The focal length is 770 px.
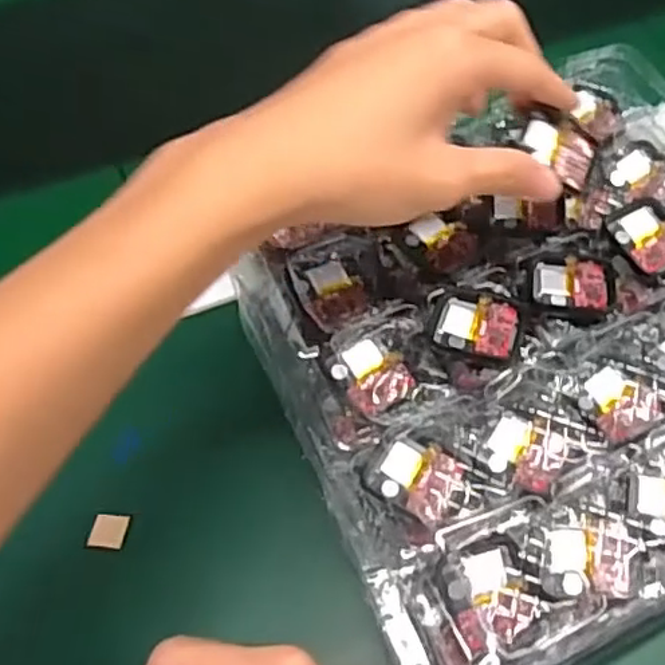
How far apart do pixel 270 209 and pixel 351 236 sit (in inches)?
4.70

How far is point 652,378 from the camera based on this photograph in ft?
1.123

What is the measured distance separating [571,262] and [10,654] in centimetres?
48.7

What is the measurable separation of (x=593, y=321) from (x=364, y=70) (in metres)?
0.161

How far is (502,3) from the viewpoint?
33.5cm

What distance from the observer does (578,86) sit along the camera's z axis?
451mm

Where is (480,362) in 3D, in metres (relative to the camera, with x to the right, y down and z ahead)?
(0.070, 0.013, 0.349)

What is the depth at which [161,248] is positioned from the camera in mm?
268

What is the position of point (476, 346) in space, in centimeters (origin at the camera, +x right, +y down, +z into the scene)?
(6.8, 0.6, 34.6)

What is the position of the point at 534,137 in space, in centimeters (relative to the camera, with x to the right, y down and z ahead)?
(9.8, -9.3, 35.3)

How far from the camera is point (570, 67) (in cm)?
45.8

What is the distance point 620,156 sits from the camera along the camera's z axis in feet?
1.373

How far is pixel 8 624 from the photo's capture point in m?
0.602

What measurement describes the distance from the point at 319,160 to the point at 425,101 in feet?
0.161

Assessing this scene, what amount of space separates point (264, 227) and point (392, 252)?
118 millimetres

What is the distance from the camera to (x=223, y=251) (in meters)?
0.283

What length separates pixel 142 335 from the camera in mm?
278
